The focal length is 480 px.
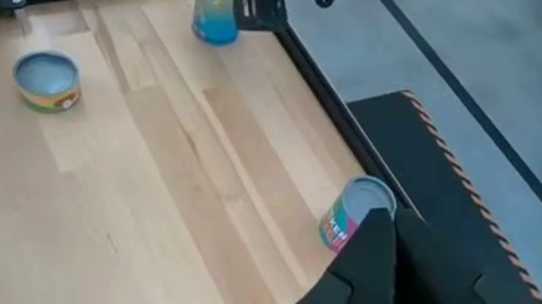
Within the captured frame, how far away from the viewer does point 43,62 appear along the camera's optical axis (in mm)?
582

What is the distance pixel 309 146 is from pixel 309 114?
2.12 inches

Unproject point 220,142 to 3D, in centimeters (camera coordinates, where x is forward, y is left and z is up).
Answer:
(61.3, 5.9, 1.2)

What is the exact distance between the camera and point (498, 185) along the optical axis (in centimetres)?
181.0

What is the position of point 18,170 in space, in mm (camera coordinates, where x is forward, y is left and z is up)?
(543, 260, -19)

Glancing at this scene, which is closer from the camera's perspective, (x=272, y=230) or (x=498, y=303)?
(x=498, y=303)

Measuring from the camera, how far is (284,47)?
722 millimetres

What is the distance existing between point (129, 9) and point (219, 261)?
38.1cm

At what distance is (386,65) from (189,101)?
1528mm

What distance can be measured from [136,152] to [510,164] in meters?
1.741

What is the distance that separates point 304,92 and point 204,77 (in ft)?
0.459

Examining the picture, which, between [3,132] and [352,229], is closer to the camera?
[352,229]

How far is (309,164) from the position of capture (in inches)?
24.52

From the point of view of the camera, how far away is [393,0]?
2262mm

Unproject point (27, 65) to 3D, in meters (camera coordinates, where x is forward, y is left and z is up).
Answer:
(0.575, 0.267, 0.097)

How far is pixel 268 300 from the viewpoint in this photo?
0.522 meters

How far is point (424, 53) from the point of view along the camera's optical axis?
2.111 m

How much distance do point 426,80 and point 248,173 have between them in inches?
64.17

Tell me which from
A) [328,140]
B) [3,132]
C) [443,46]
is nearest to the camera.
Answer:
[3,132]

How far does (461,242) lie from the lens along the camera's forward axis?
1.612m

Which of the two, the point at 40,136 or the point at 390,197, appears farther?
the point at 40,136

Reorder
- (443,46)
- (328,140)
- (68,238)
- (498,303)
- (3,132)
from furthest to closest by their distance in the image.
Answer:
(443,46)
(328,140)
(3,132)
(68,238)
(498,303)

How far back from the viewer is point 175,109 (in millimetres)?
624
